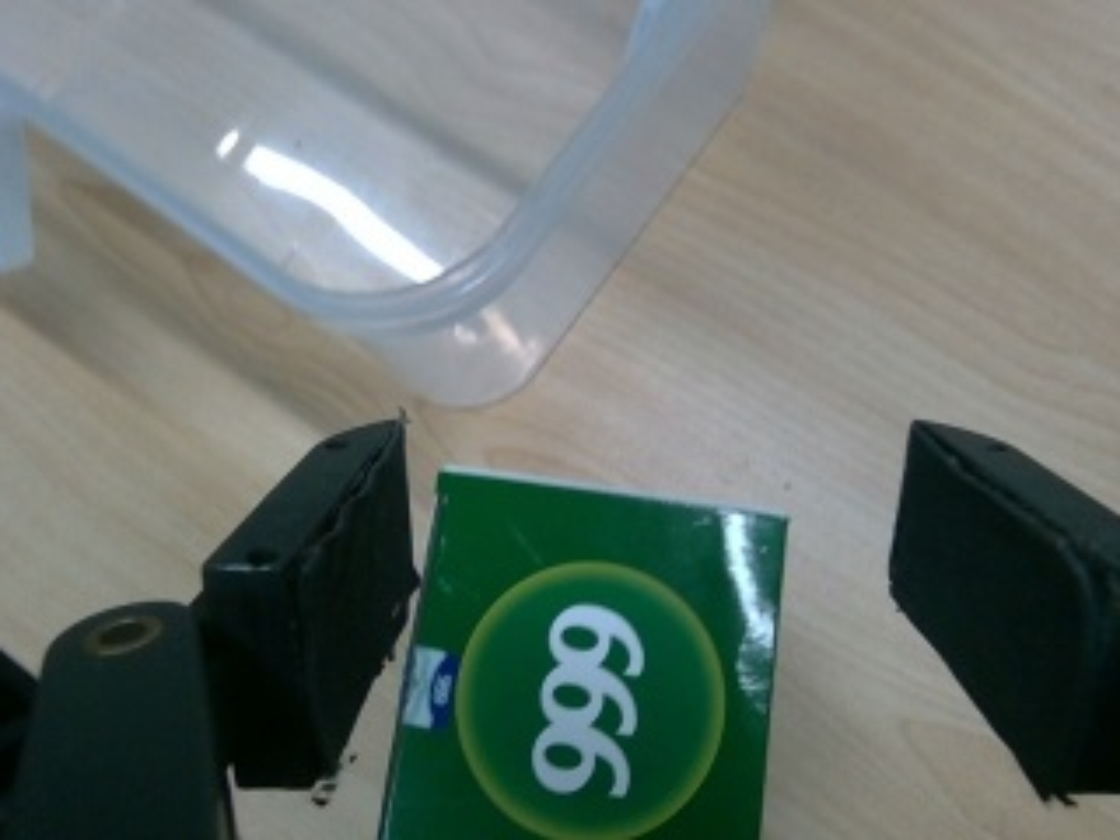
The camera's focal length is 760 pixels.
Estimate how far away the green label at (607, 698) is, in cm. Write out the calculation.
True size: about 5.2 cm
Edge pixels: (460, 698), (722, 698)
Size in the image = 722 - 460 = 262 px
Distance from the camera = focal length * true size / size in the image = 760 * 5.2 / 262 = 15.1 cm
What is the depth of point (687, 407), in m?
0.242
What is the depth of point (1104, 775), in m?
0.069
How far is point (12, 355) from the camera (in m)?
0.251
